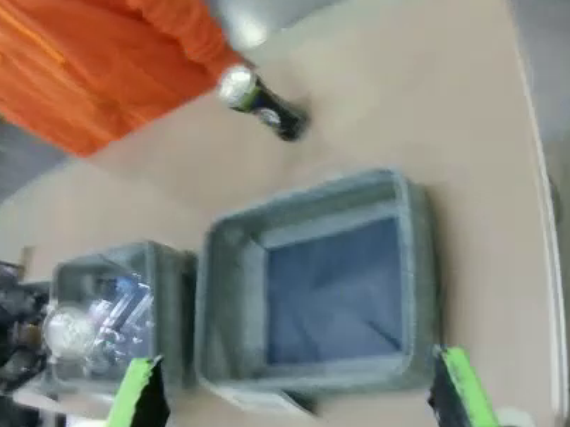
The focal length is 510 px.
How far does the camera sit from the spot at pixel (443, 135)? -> about 57.1 centimetres
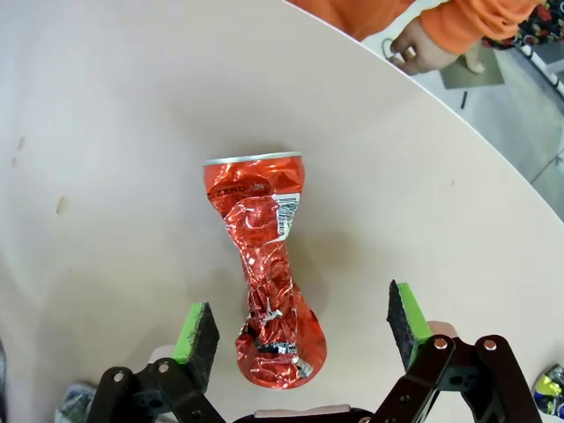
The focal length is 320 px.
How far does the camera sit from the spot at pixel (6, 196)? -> about 16.6 centimetres
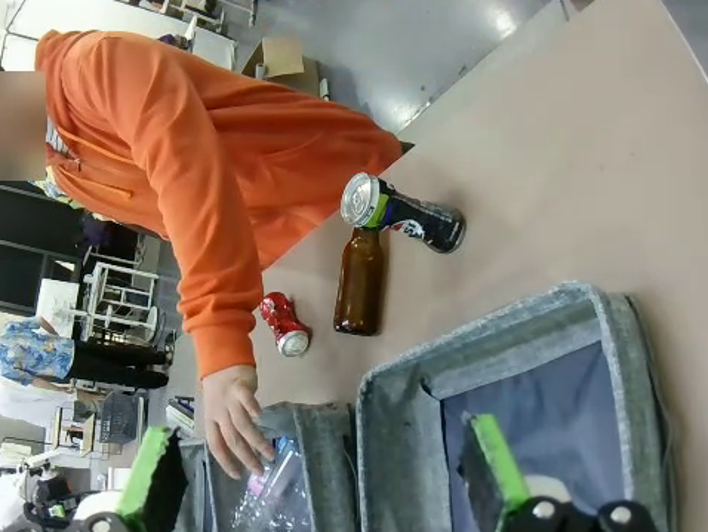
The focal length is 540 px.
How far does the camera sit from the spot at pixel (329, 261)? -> about 82.1 centimetres
